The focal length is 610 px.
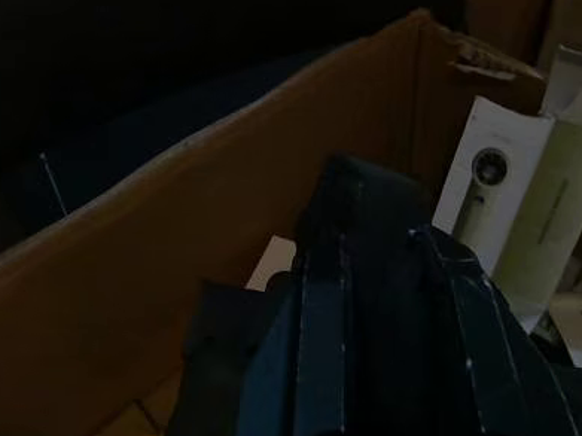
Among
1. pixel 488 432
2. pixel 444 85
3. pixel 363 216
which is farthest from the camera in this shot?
pixel 444 85

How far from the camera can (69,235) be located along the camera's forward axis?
0.301 m

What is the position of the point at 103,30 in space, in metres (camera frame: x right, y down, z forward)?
(-0.115, -0.116, 0.376)

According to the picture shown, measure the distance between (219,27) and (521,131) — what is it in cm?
20.5

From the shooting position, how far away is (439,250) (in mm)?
94

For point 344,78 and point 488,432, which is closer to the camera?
point 488,432

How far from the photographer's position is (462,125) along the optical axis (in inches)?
16.18

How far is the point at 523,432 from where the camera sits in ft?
0.210

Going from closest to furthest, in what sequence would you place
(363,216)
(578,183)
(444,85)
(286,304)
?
1. (286,304)
2. (363,216)
3. (578,183)
4. (444,85)

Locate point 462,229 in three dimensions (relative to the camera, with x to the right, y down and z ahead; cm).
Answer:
(11.0, 0.7, 38.7)

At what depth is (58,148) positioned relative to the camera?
368mm

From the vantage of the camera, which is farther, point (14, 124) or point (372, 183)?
point (14, 124)

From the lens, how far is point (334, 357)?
0.071 metres

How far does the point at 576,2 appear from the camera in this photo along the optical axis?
89.1 cm

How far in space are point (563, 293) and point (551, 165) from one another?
0.101 m

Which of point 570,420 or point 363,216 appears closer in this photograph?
point 570,420

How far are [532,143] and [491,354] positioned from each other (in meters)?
0.313

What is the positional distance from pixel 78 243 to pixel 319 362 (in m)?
0.259

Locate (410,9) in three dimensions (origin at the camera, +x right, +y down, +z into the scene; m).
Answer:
(0.086, -0.151, 0.426)

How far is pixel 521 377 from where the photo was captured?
0.071 meters

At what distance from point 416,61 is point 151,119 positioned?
7.43 inches

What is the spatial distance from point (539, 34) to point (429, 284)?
101.5cm

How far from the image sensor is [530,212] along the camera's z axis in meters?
0.355
